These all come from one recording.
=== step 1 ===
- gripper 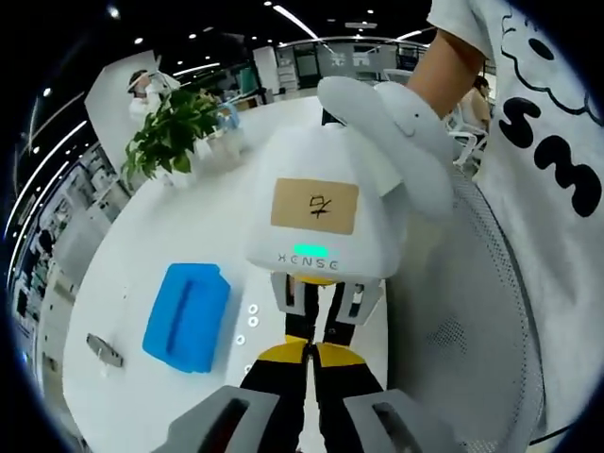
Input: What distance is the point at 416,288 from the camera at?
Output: 10 in.
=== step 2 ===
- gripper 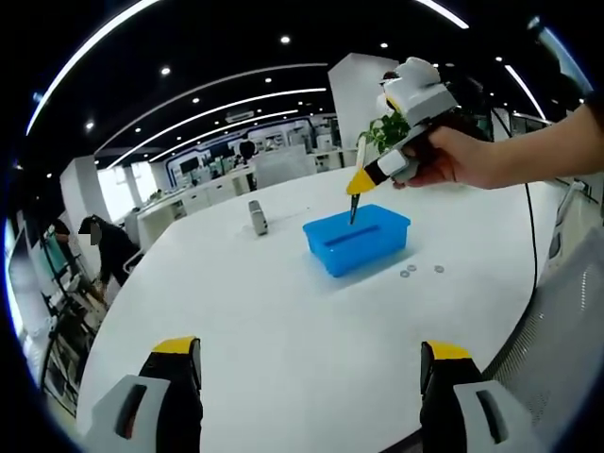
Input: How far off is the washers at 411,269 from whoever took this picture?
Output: Looks like 11 in.
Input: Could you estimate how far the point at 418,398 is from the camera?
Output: Looks like 5 in.
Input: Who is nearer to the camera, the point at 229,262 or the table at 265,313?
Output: The table at 265,313, I think.
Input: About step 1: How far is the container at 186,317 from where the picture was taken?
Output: Maybe 11 in.
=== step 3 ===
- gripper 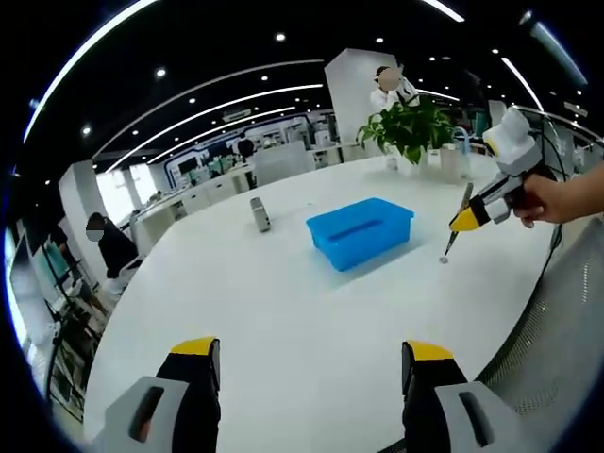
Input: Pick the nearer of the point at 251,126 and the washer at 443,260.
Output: The washer at 443,260 is in front.
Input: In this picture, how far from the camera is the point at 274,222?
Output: Roughly 22 in.
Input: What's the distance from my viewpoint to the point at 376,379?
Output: 6 in, roughly.
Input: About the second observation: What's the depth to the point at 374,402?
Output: It's roughly 5 in from the lens.
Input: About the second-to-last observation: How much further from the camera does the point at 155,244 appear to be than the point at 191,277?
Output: My estimate is 11 in.
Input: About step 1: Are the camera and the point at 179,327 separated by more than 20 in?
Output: No
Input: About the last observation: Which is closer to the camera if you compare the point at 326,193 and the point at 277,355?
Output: the point at 277,355
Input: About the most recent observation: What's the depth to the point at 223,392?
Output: Maybe 6 in.
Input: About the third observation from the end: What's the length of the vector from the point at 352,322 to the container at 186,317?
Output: 12 in
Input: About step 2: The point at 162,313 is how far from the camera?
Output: I'd estimate 12 in.
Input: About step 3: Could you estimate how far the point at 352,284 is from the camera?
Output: 11 in.
